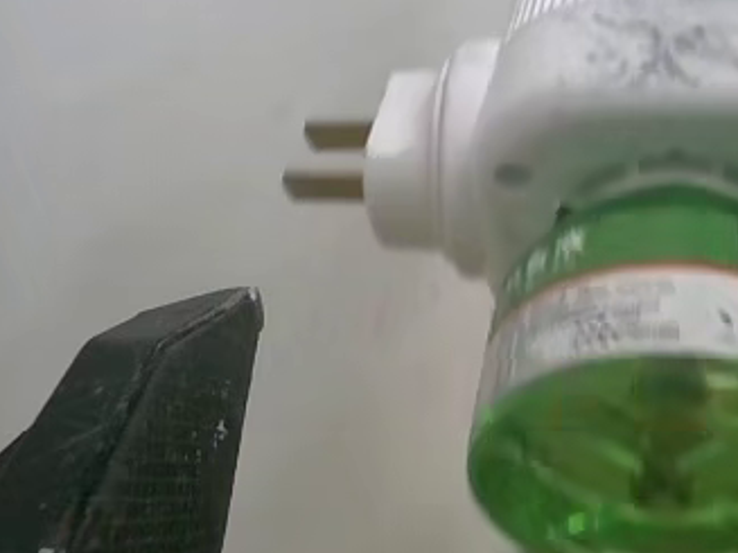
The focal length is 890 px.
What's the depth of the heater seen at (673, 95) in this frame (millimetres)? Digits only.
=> 85
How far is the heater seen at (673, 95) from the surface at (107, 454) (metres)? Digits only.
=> 0.061
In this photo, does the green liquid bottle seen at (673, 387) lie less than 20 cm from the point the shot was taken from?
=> Yes.
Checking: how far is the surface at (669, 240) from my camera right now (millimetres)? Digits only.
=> 82
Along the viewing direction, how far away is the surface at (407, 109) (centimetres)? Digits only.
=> 10.6
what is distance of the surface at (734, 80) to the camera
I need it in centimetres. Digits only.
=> 8.4
